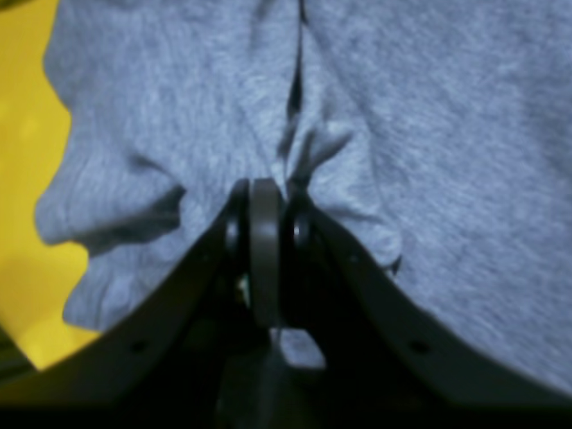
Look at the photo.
Camera distance of the spot at pixel (x=464, y=170)? Tell me briefly.
The camera is 137 millimetres from the spot at pixel (x=464, y=170).
how far is it the spot at pixel (x=464, y=170) to the spot at pixel (x=4, y=274)
Tell me briefly.
Close to 240 millimetres.
How far is the spot at pixel (x=155, y=321) away from the spot at pixel (x=346, y=171)? Tell me briefly.
I get 92 millimetres.
Which sits in front relative to the camera, the spot at pixel (x=4, y=274) or the spot at pixel (x=551, y=176)? Tell me briefly.
The closer one is the spot at pixel (x=551, y=176).
What's the spatial distance between the spot at pixel (x=355, y=260) and the spot at pixel (x=551, y=176)? Tell me briefly.
They're about 112 millimetres apart.
Work out how far the spot at pixel (x=346, y=171) is from the camera's viewpoint. Tell me briefly.
134 millimetres from the camera.
Distance from camera to the spot at pixel (x=181, y=311): does it exceed 150 millimetres?
No
